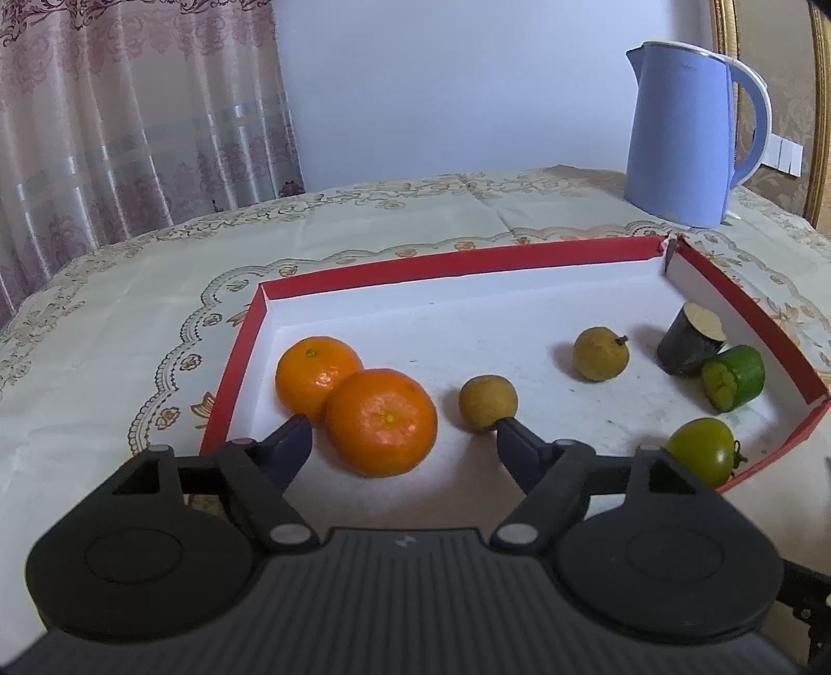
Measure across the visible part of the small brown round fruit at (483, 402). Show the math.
Physical size: about 2.6 cm
Edges: (459, 410), (516, 392)
Apparent size = sqrt((516 - 459)^2 + (410 - 392)^2) = 60 px
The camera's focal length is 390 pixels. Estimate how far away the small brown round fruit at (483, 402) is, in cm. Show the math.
Depth = focal length * physical size / apparent size = 390 * 2.6 / 60 = 16.9 cm
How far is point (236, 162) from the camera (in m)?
0.973
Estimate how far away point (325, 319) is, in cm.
25.1
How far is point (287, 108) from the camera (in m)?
1.033
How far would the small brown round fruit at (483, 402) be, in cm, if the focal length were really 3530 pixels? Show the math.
Depth = focal length * physical size / apparent size = 3530 * 2.6 / 60 = 153.0 cm
